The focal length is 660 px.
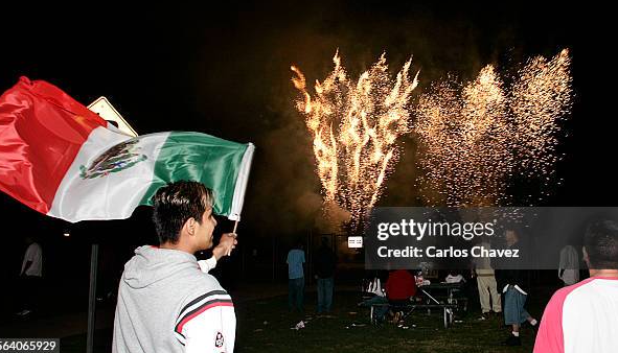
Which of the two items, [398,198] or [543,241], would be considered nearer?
[543,241]

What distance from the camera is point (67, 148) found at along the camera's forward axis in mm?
5980

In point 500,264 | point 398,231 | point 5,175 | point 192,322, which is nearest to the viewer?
point 192,322

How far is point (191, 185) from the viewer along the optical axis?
9.59 ft

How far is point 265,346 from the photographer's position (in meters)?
12.3

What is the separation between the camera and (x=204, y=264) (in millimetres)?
3621

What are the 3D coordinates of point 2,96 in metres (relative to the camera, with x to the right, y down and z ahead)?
(-2.82, -0.74, 6.03)

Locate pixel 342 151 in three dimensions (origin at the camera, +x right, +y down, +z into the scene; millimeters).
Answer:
(1689, -1241, 33162)

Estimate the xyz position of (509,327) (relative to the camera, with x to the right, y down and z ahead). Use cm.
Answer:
(471, 355, 1542)

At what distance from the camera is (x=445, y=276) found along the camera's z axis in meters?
22.0

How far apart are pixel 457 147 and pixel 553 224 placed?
31.6 feet

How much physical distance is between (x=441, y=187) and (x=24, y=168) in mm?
41108

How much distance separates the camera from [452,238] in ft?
104

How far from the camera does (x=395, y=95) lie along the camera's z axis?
3033cm

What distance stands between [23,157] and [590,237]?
4.64 m

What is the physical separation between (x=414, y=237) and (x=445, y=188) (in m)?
4.15

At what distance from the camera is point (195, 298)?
8.14 feet

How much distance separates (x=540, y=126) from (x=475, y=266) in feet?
31.1

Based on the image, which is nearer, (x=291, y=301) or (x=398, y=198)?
(x=291, y=301)

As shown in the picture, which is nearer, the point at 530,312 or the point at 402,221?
the point at 530,312

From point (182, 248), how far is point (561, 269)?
46.8ft

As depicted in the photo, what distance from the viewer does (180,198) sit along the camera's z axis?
2858 millimetres

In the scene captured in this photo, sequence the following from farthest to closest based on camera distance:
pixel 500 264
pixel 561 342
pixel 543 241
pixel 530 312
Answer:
1. pixel 543 241
2. pixel 530 312
3. pixel 500 264
4. pixel 561 342
